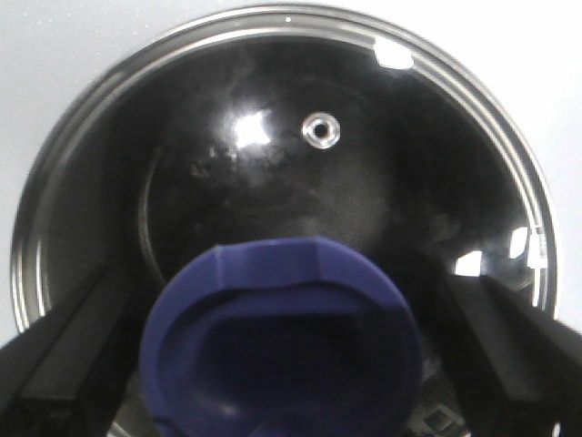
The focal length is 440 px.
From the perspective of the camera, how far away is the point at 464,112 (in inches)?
5.12

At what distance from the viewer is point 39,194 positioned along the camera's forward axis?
0.14 m

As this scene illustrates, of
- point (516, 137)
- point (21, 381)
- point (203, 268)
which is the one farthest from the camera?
point (516, 137)

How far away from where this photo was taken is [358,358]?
9.8 centimetres

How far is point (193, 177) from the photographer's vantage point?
0.745ft

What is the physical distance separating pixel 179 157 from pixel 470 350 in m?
0.17

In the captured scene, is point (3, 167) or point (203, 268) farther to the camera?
point (3, 167)

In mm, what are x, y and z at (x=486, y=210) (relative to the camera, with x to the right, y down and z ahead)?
(66, 4, 152)

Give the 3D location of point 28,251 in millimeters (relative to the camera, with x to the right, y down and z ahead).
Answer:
(-82, 17, 141)

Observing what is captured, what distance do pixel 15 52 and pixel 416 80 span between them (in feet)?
0.64

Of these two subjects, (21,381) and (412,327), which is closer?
(21,381)

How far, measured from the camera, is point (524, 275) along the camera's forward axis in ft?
0.46

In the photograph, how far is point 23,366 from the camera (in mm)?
72

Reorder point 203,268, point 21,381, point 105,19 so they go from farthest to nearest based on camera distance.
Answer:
point 105,19
point 203,268
point 21,381

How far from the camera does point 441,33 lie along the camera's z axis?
215mm

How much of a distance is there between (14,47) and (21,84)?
17mm

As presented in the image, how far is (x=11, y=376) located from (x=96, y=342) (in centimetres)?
1.3

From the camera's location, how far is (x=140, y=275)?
0.322 feet

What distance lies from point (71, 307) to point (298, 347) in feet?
0.15

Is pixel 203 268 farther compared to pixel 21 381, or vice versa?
pixel 203 268

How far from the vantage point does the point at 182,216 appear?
0.758 ft

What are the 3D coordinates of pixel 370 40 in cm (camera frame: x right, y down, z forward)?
(2.3, -4.5, 12.9)

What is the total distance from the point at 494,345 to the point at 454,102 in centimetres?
7.4
